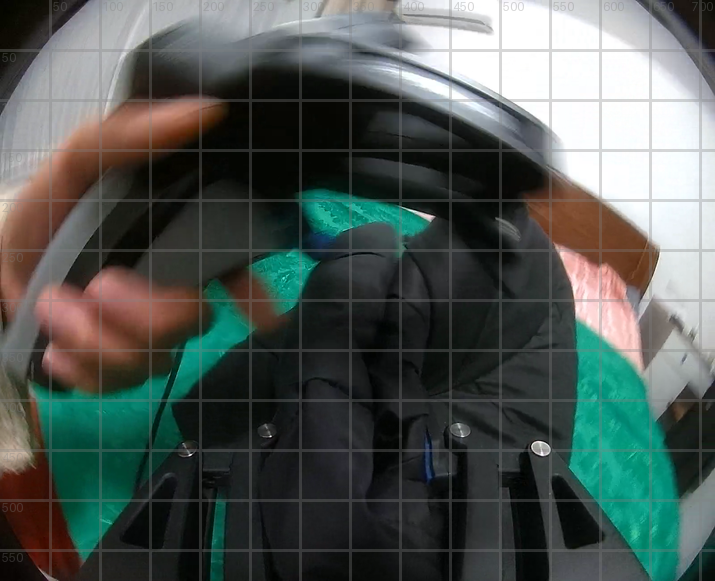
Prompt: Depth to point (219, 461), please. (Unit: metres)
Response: Maybe 0.064 m.

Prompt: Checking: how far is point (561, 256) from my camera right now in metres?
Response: Somewhere near 1.175 m.

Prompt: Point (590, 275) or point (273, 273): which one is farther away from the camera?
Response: Point (590, 275) lies farther out.

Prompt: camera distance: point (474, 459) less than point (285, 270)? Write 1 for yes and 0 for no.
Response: 1

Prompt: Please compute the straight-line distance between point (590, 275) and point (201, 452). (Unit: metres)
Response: Roughly 1.691 m in a straight line.

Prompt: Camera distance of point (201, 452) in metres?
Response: Looks like 0.063 m.

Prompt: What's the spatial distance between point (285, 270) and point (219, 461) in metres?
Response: Roughly 0.402 m in a straight line.

